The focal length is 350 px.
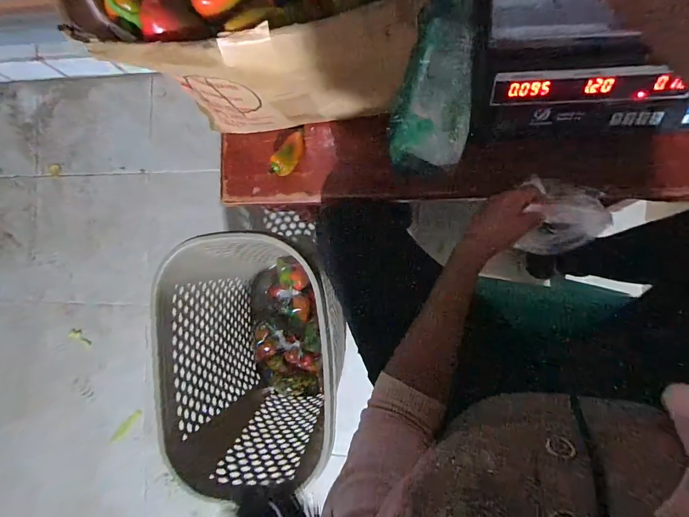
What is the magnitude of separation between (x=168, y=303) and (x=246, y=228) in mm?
409

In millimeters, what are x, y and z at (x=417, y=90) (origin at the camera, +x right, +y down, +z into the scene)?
(107, -246, 512)

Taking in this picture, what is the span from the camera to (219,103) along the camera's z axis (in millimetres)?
438

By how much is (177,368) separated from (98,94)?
2.826 feet

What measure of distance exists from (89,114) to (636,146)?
1270 mm

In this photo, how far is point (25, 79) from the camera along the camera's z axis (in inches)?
42.08

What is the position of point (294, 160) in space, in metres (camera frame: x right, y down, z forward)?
(-0.077, -0.151, 0.542)

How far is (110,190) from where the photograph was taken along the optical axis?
1078 millimetres

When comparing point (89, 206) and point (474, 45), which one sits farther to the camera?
point (89, 206)

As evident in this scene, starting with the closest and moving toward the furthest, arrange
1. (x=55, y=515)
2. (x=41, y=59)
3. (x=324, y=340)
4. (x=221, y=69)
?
(x=221, y=69)
(x=324, y=340)
(x=41, y=59)
(x=55, y=515)

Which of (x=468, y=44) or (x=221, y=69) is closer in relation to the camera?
(x=221, y=69)

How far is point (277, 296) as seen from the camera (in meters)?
0.886

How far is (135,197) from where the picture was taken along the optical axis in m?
1.141

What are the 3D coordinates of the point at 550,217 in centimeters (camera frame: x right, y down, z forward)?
(28.1, -5.6, 47.8)

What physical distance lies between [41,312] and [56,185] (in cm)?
38.1

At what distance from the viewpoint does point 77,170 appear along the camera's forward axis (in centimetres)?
102.3

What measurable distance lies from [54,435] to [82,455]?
0.111 meters

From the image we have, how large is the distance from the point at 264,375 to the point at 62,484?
803 mm

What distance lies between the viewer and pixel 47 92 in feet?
3.590

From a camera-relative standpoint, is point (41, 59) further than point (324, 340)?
Yes

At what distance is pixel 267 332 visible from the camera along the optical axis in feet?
2.980

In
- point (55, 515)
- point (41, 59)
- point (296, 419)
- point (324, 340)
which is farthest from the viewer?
point (55, 515)

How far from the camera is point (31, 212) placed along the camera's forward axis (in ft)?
3.636
